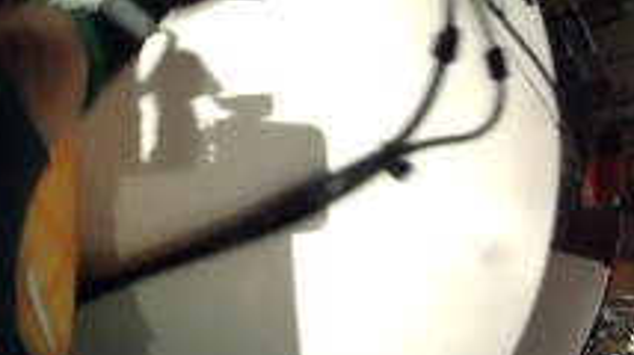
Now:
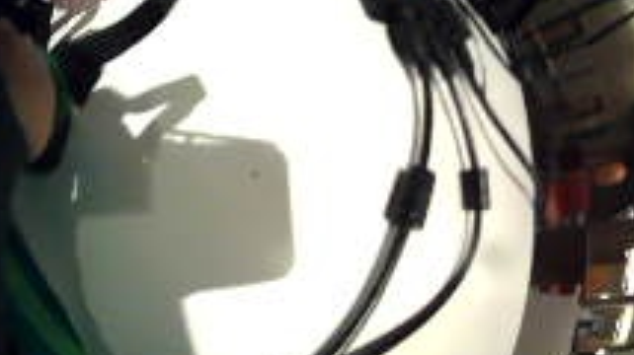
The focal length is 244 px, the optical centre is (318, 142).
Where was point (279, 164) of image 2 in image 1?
moved
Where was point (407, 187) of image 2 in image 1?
[441, 38]
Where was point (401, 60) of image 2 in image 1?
out of view
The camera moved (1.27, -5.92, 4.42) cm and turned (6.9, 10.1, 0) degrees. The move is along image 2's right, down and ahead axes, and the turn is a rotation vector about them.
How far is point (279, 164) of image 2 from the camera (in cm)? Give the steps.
In image 1: it moved, so can't triangulate
Depth by eye ~ 7.4 cm
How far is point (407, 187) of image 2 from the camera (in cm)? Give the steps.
In image 1: (441, 38)
Lens distortion: too large to triangulate
Depth by eye ~ 8.6 cm
